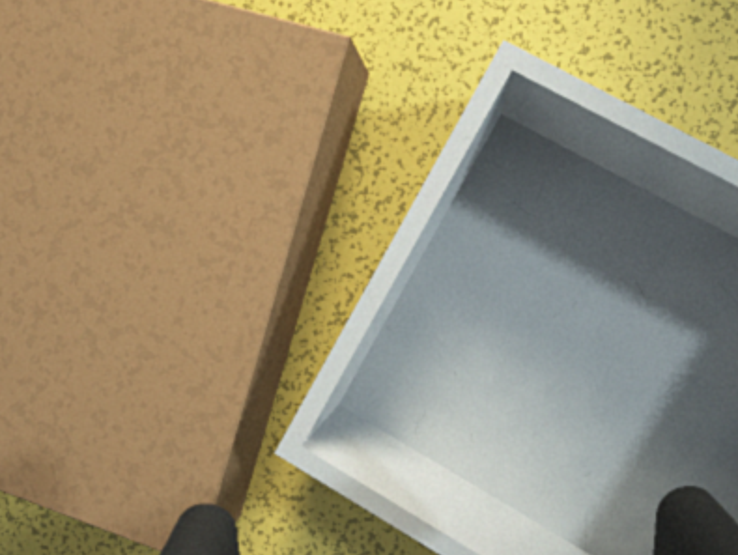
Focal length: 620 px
Please report the distance between the lens and the spot at pixel column 473, row 412. Answer: 20.7 centimetres
Please report the distance between the lens and the box at column 118, row 245. Answer: 18.8 centimetres
Please report the distance between the lens and the bin at column 639, row 372. Answer: 19.8 centimetres
Please report the distance between the lens and the spot at pixel column 666, row 172. Answer: 16.7 centimetres
Please report the distance between the lens and the spot at pixel column 292, row 169. Answer: 17.9 centimetres
Please report the distance between the lens and the spot at pixel column 290, row 275. Answer: 19.1 centimetres
What depth would a depth sensor at the camera report for the spot at pixel column 428, row 492? Answer: 18.1 centimetres
Estimate the distance that separates the box at column 118, row 245 and the bin at column 639, row 372. Answer: 16.8 centimetres
